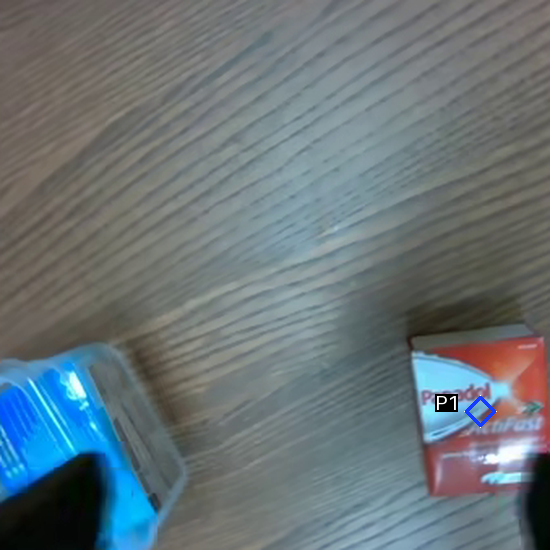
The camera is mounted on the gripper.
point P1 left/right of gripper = Right
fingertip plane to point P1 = 0.163 metres
